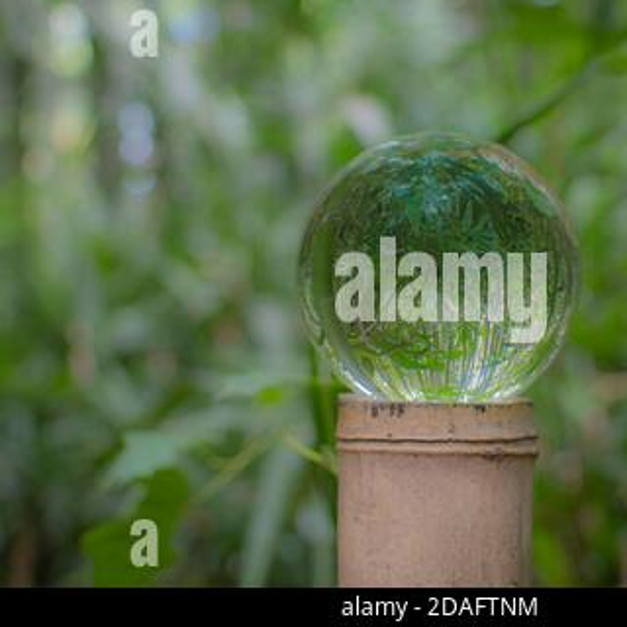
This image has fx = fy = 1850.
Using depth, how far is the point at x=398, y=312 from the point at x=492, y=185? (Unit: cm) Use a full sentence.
The distance separating the point at x=398, y=312 and the point at x=492, y=185 is roughly 4.9 centimetres.
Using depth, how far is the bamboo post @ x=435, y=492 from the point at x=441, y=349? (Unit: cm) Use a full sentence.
The distance separating the bamboo post @ x=435, y=492 and the point at x=441, y=349 is roughly 4.6 centimetres.
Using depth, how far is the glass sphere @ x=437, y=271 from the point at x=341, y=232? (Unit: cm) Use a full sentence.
The distance separating the glass sphere @ x=437, y=271 and the point at x=341, y=232 is roughly 3.1 centimetres.
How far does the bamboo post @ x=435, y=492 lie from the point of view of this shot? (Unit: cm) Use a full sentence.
The depth of the bamboo post @ x=435, y=492 is 51.7 centimetres.
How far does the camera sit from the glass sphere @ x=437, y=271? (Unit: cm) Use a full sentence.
The depth at the glass sphere @ x=437, y=271 is 54.3 centimetres.
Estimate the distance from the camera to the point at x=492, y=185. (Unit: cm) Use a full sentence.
The point at x=492, y=185 is at a depth of 55.3 centimetres.
